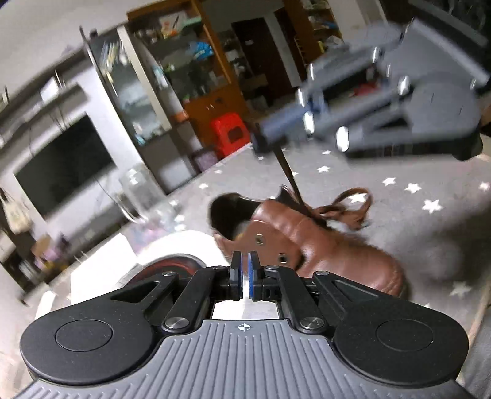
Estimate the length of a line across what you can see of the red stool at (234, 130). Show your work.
Real size: about 32.7 cm
Endpoints: (217, 139), (245, 125)
Size in the image = sqrt((245 - 217)^2 + (139 - 125)^2) = 31 px
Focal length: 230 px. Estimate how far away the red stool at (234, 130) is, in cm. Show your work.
Depth = focal length * real size / size in the image = 230 * 32.7 / 31 = 242.6 cm
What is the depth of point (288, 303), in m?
0.071
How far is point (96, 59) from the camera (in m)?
1.413
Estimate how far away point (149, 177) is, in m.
0.472
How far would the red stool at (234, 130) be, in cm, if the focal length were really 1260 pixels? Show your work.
Depth = focal length * real size / size in the image = 1260 * 32.7 / 31 = 1329.1 cm
